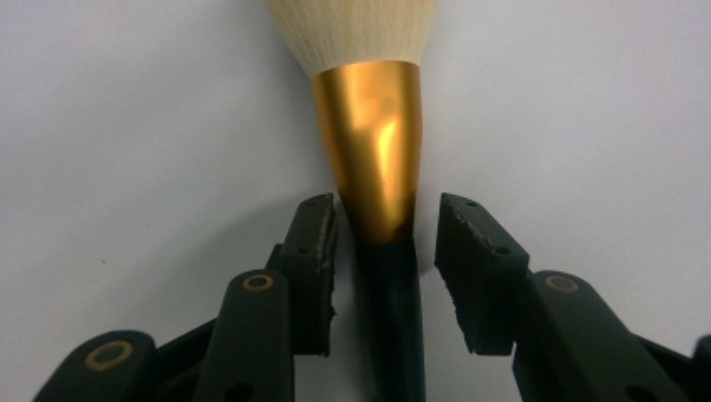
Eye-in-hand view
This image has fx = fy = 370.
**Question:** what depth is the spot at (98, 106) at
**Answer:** 11.3 cm

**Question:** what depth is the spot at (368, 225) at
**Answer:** 8.5 cm

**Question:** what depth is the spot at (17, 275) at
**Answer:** 11.3 cm

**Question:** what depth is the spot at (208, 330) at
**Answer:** 6.4 cm

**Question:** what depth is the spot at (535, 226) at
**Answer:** 11.8 cm

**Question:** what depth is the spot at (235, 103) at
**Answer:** 11.4 cm

